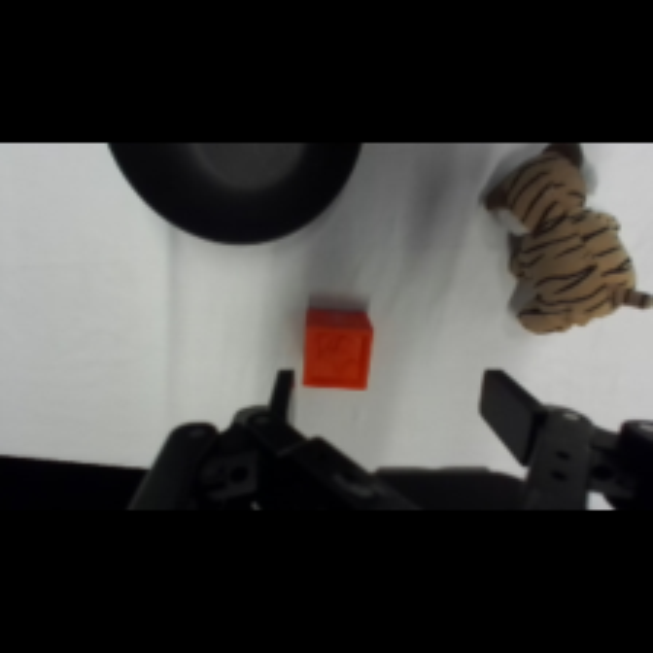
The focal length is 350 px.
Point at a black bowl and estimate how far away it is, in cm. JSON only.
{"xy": [234, 188], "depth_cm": 29.6}
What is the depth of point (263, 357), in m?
0.352
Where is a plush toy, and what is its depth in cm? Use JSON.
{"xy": [561, 240], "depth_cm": 25.3}
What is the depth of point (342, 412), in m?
0.372
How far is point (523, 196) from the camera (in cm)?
25.9
